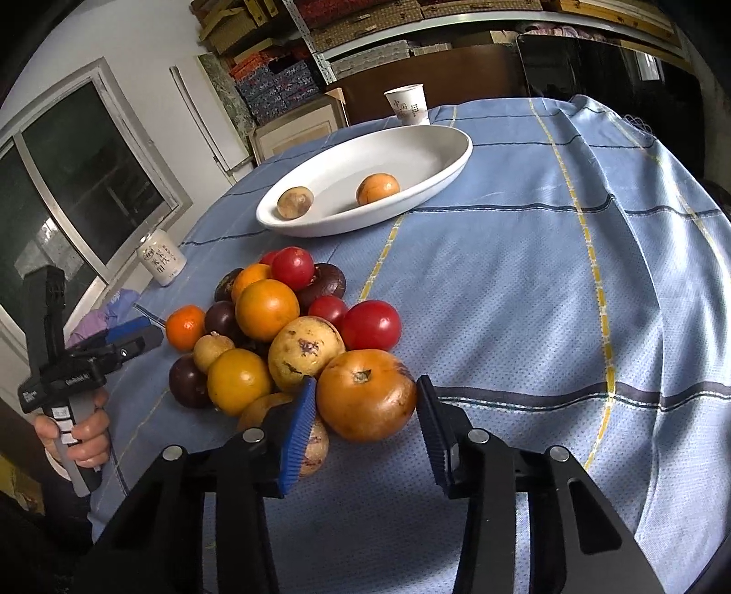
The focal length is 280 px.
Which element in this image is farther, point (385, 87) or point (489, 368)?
point (385, 87)

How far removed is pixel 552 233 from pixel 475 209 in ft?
0.23

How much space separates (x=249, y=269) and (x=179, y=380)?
0.321 feet

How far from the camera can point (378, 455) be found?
120 millimetres

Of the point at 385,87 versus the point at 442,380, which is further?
the point at 385,87

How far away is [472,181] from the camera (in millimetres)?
248

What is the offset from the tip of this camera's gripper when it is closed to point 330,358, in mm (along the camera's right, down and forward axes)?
(-19, -14, 4)

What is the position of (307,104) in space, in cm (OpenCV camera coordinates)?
(-31.1, -107.4, 114.9)

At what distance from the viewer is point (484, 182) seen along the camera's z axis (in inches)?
9.41

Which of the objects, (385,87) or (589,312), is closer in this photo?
(589,312)

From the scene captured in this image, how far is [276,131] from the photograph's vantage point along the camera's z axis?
1.29 m

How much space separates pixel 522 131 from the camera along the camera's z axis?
0.993 feet

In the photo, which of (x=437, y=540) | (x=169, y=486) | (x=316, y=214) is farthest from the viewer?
(x=316, y=214)

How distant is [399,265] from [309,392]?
4.98 inches

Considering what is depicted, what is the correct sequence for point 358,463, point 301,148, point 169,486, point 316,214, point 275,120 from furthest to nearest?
point 275,120
point 301,148
point 316,214
point 358,463
point 169,486

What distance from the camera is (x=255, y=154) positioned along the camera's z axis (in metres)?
1.41

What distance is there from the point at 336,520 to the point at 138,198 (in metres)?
1.63

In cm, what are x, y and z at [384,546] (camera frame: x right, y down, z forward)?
(0.7, 9.7, 8.7)

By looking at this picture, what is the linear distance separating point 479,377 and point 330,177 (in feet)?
1.13

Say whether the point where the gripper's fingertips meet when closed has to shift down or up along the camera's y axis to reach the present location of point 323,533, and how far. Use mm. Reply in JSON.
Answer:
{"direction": "down", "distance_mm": 66}

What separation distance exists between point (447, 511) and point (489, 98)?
1.37 metres

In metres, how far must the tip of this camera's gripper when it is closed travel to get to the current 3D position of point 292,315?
0.06

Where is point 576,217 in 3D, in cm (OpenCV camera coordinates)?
(16.6, -7.5, 16.9)

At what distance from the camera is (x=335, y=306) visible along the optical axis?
0.562ft

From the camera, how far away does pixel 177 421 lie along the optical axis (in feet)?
0.59

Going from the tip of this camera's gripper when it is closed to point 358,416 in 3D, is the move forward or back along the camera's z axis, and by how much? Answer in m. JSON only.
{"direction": "back", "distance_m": 0.023}

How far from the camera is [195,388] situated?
16.6cm
